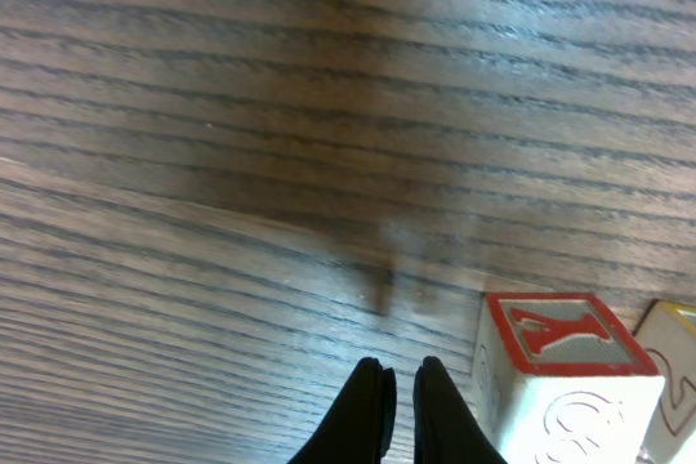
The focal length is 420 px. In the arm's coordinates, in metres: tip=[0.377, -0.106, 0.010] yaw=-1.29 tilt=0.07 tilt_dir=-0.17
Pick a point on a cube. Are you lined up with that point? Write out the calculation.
Cube: pixel (566, 379)
Going straight down, the gripper lands at: (384, 334)
Error right in the image ~ 0.034 m
Error up in the image ~ 0.011 m (as if seen from straight overhead; perspective puts the point's pixel below the landing spot)
Image right, in the arm's axes = (cos(yaw), sin(yaw)) = (cos(-1.29), sin(-1.29)) = (0.277, -0.961)
Image up, in the arm's axes = (-sin(yaw), cos(yaw)) = (0.961, 0.277)
Move = error right * image right + error up * image up = 0.034 * (0.277, -0.961) + 0.011 * (0.961, 0.277) = (0.020, -0.030) m
Target = tip + move = (0.377, -0.106) + (0.020, -0.030) = (0.397, -0.136) m
Distance to move = sqrt(0.020**2 + (-0.030)**2) = 0.036 m
Lined up (within 0.02 m)? 0.036 >= 0.02, so no
